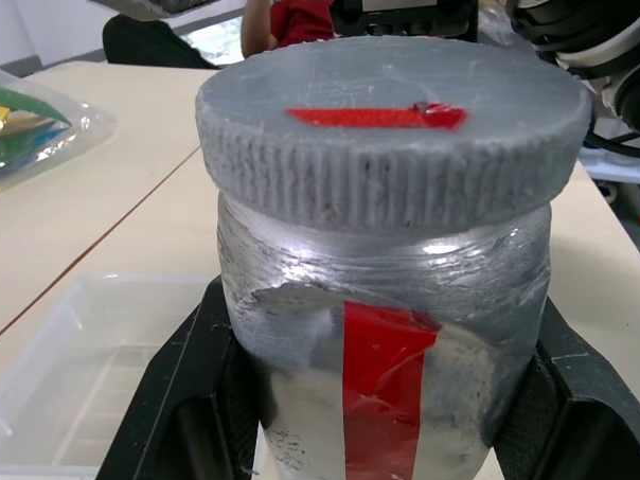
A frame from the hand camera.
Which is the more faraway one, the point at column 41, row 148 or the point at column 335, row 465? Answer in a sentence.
Seen from the camera, of the point at column 41, row 148 and the point at column 335, row 465 the further one is the point at column 41, row 148.
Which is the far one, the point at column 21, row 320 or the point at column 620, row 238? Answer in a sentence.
Between the point at column 21, row 320 and the point at column 620, row 238, the object deeper in the scene is the point at column 620, row 238.
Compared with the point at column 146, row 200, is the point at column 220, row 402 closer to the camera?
yep
